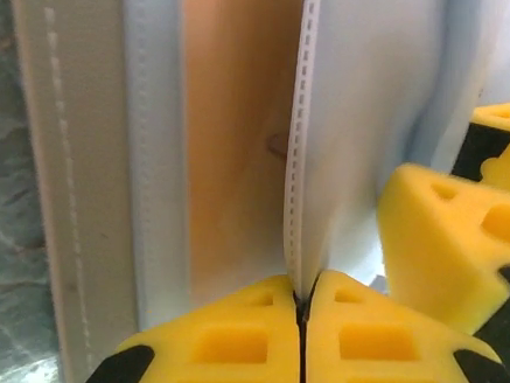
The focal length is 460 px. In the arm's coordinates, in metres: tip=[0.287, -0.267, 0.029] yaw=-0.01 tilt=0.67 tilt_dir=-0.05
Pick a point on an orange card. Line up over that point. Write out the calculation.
Orange card: at (233, 103)
Spot straight below the gripper: (272, 268)
Error right in the picture ≈ -0.003 m
Error up in the picture ≈ 0.040 m
Picture right, in the arm's axes = (cos(yaw), sin(yaw)) = (cos(-0.01), sin(-0.01)) = (1.000, -0.010)
Picture up, in the arm's axes = (-sin(yaw), cos(yaw)) = (0.010, 1.000)
Move = error right · picture right + error up · picture up = -0.003 · (1.000, -0.010) + 0.040 · (0.010, 1.000) = (-0.003, 0.040) m
Goal = tip + move = (0.287, -0.267) + (-0.003, 0.040) = (0.284, -0.227) m
Distance to move = √((-0.003)² + 0.040²) = 0.040 m
Lined up before moving (within 0.02 m)? 0.040 ≥ 0.02, so no
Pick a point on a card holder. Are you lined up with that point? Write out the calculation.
Card holder: at (33, 80)
Spot straight below the gripper: (272, 268)
Error right in the picture ≈ -0.034 m
Error up in the picture ≈ 0.051 m
Picture right, in the arm's axes = (cos(yaw), sin(yaw)) = (cos(-0.01), sin(-0.01)) = (1.000, -0.010)
Picture up, in the arm's axes = (-sin(yaw), cos(yaw)) = (0.010, 1.000)
Move = error right · picture right + error up · picture up = -0.034 · (1.000, -0.010) + 0.051 · (0.010, 1.000) = (-0.033, 0.051) m
Goal = tip + move = (0.287, -0.267) + (-0.033, 0.051) = (0.254, -0.216) m
Distance to move = √((-0.033)² + 0.051²) = 0.061 m
Lined up (within 0.02 m)? 0.061 ≥ 0.02, so no
